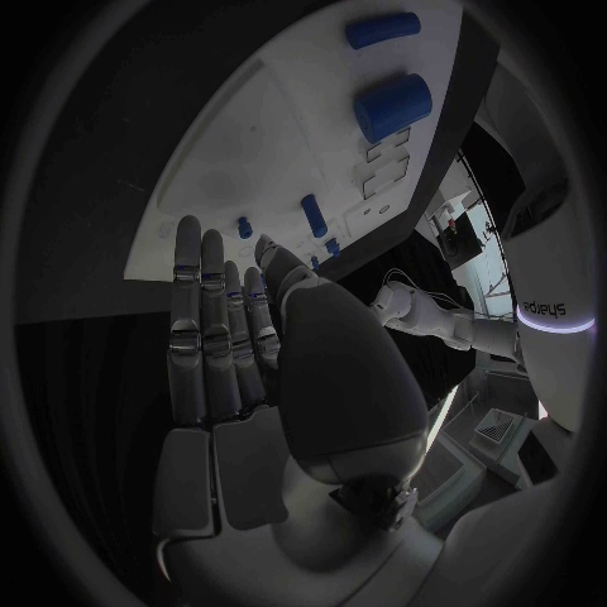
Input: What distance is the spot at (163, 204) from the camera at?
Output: 9.4cm.
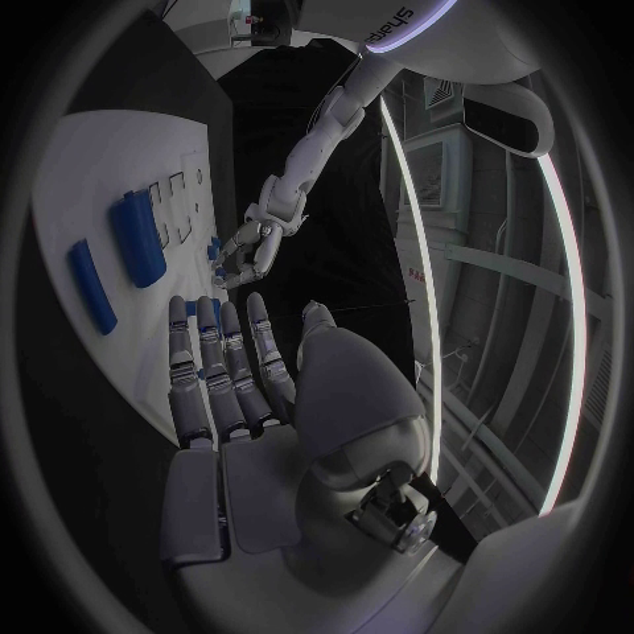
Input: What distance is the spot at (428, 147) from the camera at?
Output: 177.9cm.
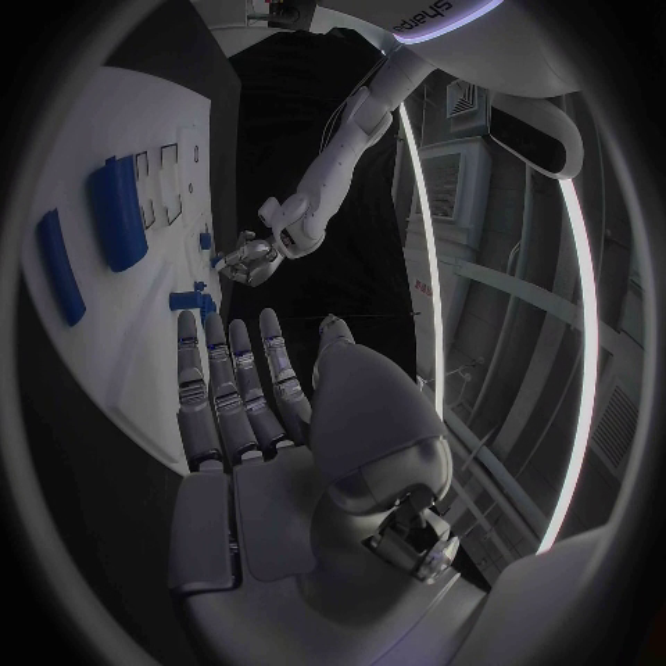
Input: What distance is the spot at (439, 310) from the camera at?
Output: 127.3cm.
